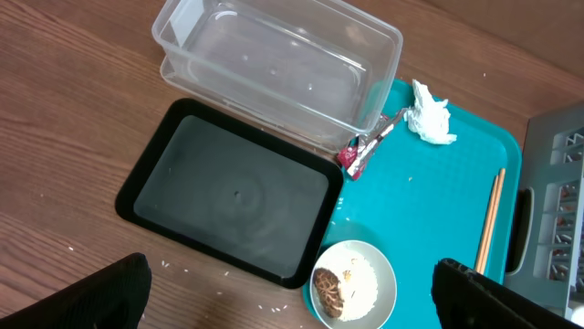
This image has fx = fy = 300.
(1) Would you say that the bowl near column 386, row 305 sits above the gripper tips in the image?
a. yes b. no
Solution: b. no
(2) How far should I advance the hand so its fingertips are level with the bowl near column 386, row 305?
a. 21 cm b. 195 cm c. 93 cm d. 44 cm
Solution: a. 21 cm
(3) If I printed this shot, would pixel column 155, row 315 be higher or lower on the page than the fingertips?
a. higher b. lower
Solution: b. lower
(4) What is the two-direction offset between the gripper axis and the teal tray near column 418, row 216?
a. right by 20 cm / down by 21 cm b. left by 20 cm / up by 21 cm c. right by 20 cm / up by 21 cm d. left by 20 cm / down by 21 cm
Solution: a. right by 20 cm / down by 21 cm
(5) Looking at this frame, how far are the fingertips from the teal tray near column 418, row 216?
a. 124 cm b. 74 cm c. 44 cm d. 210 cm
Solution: c. 44 cm
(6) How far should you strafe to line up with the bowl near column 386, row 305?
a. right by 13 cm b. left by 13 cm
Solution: a. right by 13 cm
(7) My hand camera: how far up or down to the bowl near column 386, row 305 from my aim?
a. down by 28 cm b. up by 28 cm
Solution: a. down by 28 cm
